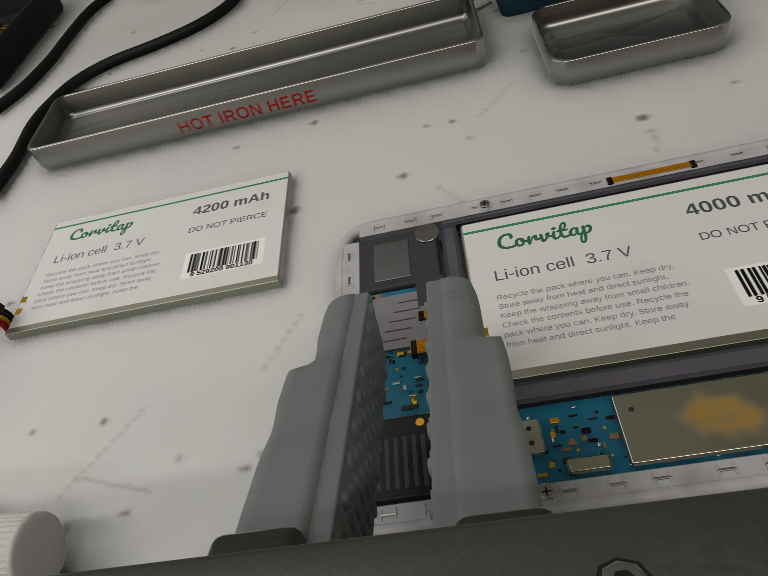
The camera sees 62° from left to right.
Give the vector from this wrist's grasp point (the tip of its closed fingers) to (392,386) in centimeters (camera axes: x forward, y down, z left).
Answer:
(2.7, 1.9, 0.3)

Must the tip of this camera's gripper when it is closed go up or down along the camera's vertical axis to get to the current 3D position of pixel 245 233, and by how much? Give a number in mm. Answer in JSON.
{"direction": "up", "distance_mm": 29}

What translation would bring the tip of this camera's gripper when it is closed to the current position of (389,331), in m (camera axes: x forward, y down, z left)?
(0.038, 0.005, 0.004)

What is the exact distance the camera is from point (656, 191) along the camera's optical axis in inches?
7.91

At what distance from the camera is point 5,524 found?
0.157 metres

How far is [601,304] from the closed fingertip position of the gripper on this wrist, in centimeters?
6.1

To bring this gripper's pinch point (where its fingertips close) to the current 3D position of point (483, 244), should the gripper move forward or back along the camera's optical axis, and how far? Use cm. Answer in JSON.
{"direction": "forward", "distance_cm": 5.1}

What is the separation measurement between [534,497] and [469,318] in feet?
0.165

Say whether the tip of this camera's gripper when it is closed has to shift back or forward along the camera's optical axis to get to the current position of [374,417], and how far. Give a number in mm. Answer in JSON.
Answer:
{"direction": "back", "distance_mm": 25}

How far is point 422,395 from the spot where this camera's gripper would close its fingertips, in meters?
0.031

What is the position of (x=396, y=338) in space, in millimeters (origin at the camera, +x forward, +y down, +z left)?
(188, 15, -4)

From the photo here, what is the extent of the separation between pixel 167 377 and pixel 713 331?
16.3cm

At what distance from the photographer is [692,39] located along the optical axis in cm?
24.8

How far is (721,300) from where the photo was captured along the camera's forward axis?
0.169 m

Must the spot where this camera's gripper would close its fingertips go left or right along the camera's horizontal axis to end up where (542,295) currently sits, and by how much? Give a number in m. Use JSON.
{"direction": "right", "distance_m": 0.040}

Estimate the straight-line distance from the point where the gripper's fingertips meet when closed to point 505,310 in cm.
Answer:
4.4

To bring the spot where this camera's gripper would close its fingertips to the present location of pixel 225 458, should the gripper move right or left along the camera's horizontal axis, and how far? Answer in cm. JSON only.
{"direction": "left", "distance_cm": 5.1}

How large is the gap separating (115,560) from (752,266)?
0.188 m

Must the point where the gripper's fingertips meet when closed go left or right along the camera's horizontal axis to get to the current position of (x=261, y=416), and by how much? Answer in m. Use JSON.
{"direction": "left", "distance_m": 0.042}

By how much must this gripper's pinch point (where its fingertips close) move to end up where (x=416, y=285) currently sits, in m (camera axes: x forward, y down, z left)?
(0.048, -0.009, -0.005)
